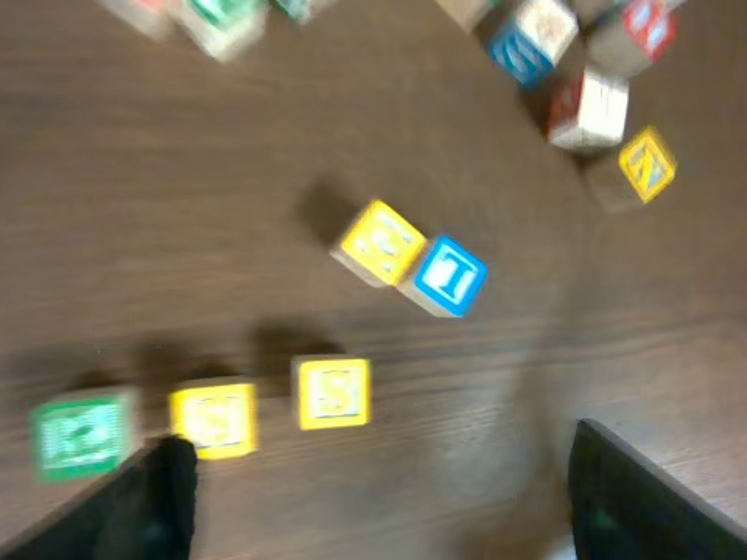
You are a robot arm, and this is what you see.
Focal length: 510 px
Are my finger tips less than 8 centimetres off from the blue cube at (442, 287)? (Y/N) N
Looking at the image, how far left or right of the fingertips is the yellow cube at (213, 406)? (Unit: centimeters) 6.4 left
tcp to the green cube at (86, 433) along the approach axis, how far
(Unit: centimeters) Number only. 8.5
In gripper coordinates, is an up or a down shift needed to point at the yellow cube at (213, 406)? down
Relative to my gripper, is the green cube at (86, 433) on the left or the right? left
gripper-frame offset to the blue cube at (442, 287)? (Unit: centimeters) 3.9 right, then 4.0 down, then 15.2 forward
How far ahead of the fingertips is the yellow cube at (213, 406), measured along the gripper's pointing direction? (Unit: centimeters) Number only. 10.0
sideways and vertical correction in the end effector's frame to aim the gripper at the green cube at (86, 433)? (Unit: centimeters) 11.2 left, then 7.3 down
